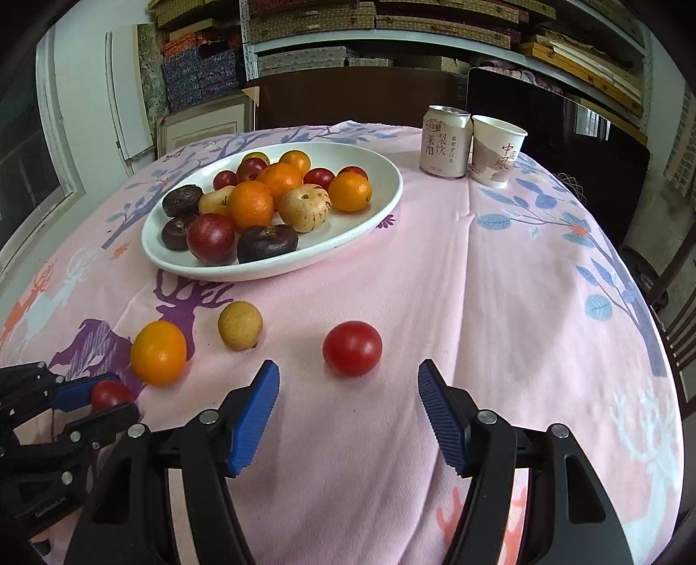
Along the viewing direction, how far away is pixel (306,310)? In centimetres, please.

The z-distance from the camera to pixel (306,310) is 16.9cm.

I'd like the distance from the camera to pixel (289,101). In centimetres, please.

Relative to the camera, pixel (289,101) sits at a depth of 88.8cm.

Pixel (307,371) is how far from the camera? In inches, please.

From where the picture was taken, pixel (307,371) is about 5.6in away.

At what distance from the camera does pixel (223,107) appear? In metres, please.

The range from the camera to pixel (223,107) is 0.884m.

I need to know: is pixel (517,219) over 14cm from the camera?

Yes.

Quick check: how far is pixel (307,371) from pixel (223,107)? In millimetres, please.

The vector from pixel (307,371) to pixel (223,107) has a length of 1282mm.

